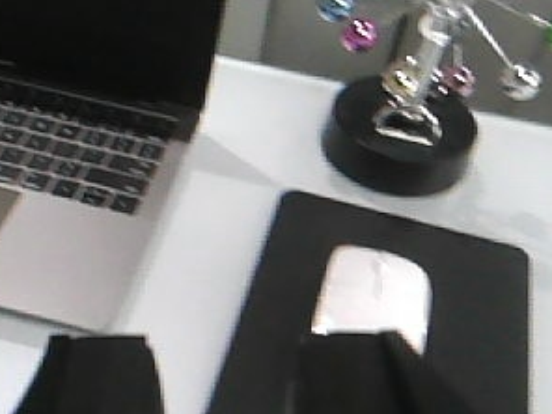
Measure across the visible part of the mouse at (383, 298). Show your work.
Actual span ≈ 6.1 cm
Endpoints: (320, 286), (430, 307)
Span in the image = √((430 - 320)² + (307 - 286)²) = 112 px
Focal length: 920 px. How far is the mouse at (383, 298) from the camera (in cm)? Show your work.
Depth = focal length × actual span / span in the image = 920 × 6.1 / 112 = 50.1 cm
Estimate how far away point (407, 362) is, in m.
0.101
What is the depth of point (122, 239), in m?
0.540
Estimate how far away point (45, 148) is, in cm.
59.6
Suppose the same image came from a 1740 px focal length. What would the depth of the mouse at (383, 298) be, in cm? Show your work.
Depth = focal length × actual span / span in the image = 1740 × 6.1 / 112 = 94.8 cm
